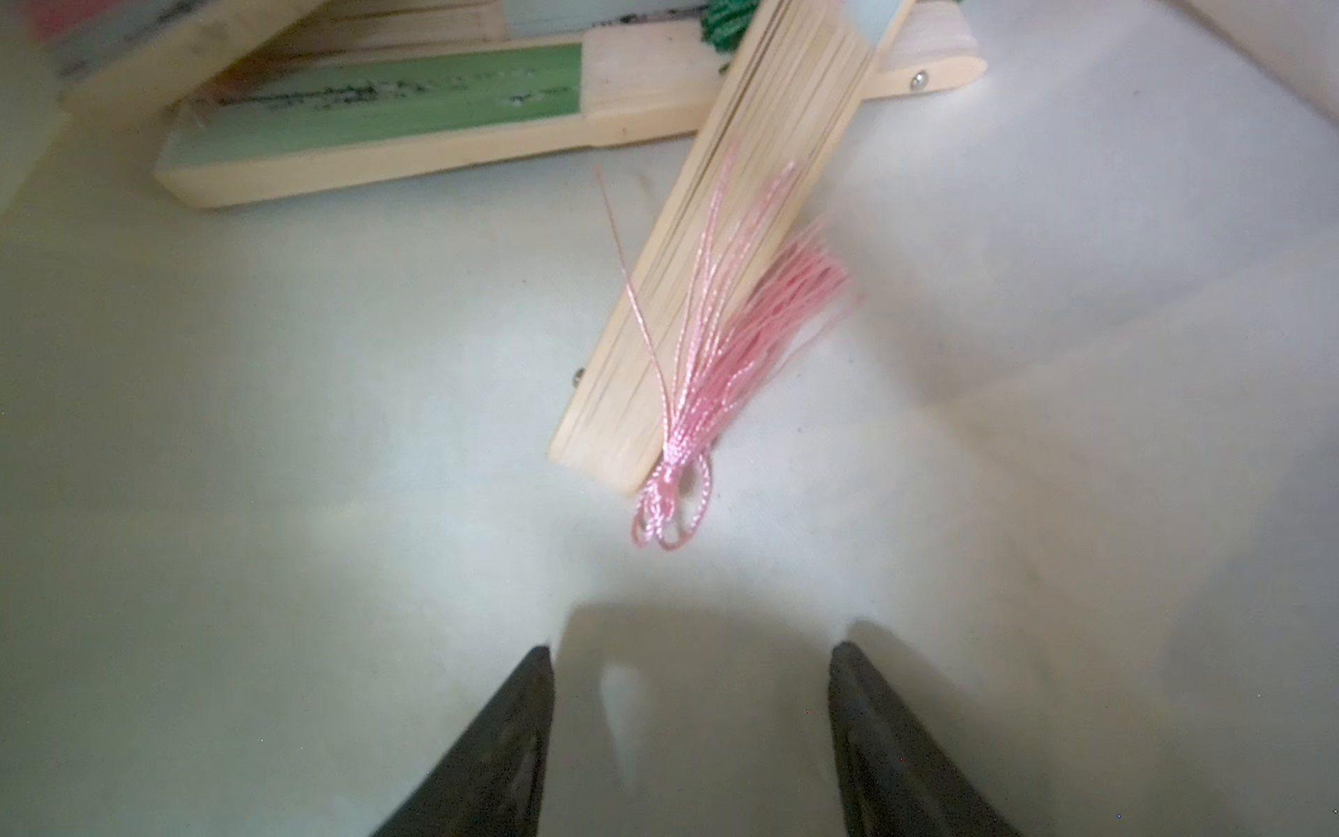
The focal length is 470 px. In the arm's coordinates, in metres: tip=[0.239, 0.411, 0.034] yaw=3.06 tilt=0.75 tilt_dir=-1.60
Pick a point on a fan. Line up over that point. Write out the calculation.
Fan: pixel (713, 217)
Spot straight below the gripper: (678, 669)
Gap right in the image ≈ 0.009 m
Gap up in the image ≈ 0.089 m
Image right, in the arm's axes = (cos(yaw), sin(yaw)) = (cos(3.06), sin(3.06)) = (-0.997, 0.082)
Image up, in the arm's axes = (-sin(yaw), cos(yaw)) = (-0.082, -0.997)
Move = gap right × image right + gap up × image up = 0.009 × (-0.997, 0.082) + 0.089 × (-0.082, -0.997) = (-0.016, -0.088) m
New position = tip + move = (0.239, 0.411) + (-0.016, -0.088) = (0.223, 0.323) m
Length of the move = √((-0.016)² + (-0.088)²) = 0.089 m
Lined up before moving (within 0.02 m)? 0.089 ≥ 0.02, so no
